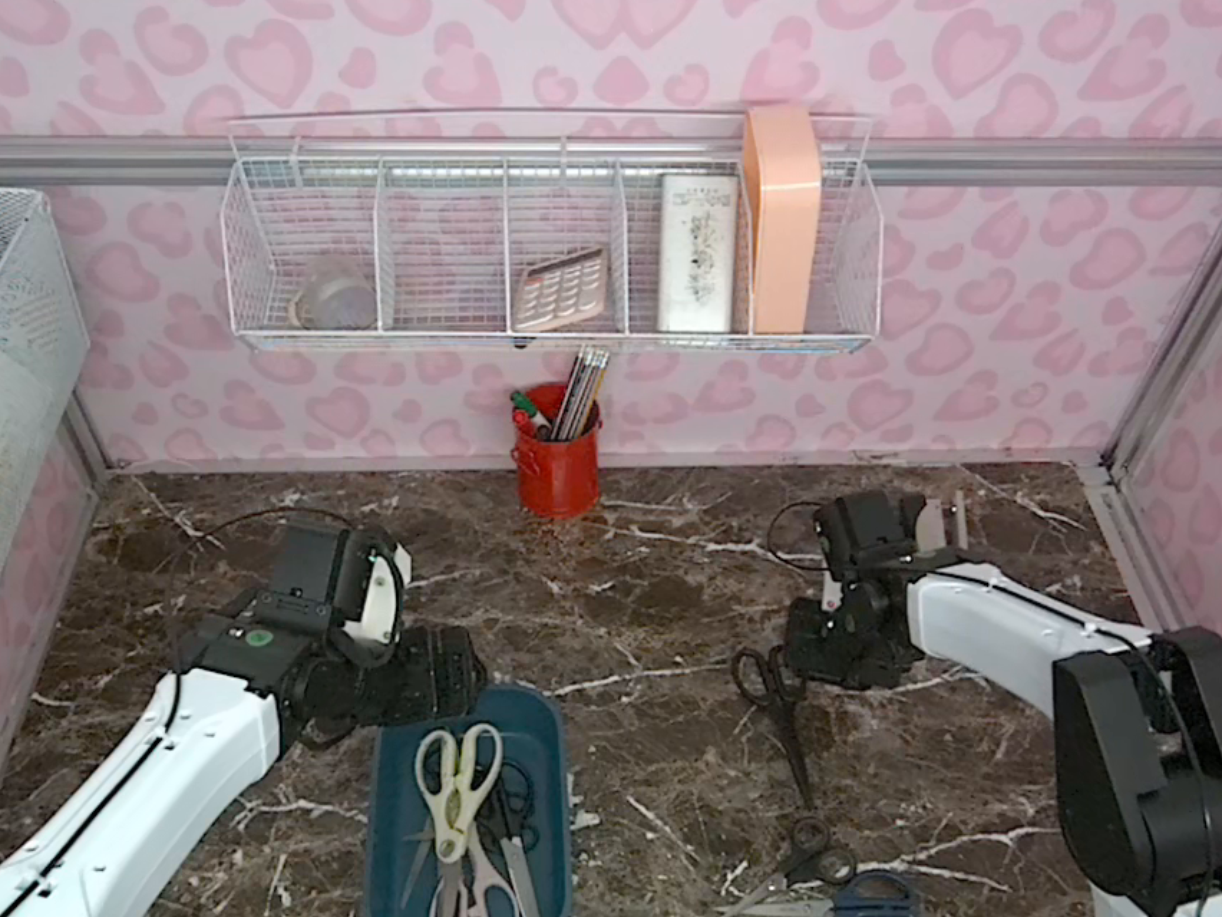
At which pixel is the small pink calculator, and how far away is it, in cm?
(560, 292), 96.1 cm
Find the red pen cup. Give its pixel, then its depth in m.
(554, 480), 1.174 m
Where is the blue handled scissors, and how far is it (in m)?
(813, 881), 0.916 m
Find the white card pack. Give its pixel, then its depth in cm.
(697, 214), 93.4 cm
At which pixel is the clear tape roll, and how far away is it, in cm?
(329, 304), 94.5 cm
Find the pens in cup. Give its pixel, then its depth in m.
(584, 388), 1.139 m
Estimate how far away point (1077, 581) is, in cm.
112.3
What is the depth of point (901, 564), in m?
0.779
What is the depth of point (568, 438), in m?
1.148
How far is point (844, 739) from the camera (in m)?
1.005
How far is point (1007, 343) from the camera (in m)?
1.156
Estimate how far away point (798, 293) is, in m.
0.908
